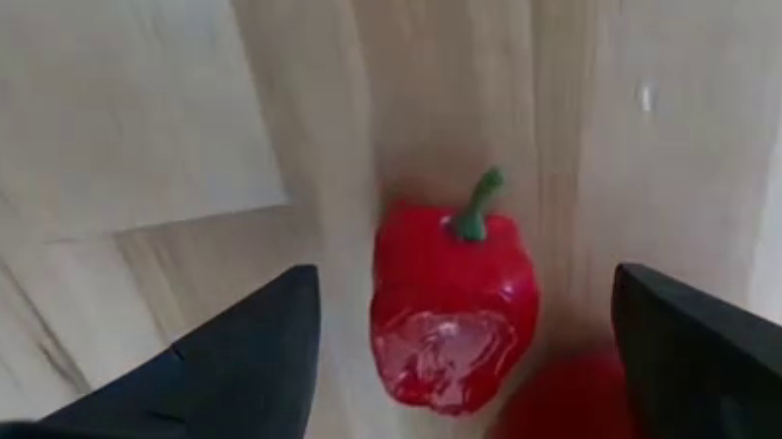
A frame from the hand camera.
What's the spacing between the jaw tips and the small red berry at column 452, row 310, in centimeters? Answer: Approximately 0.9 cm.
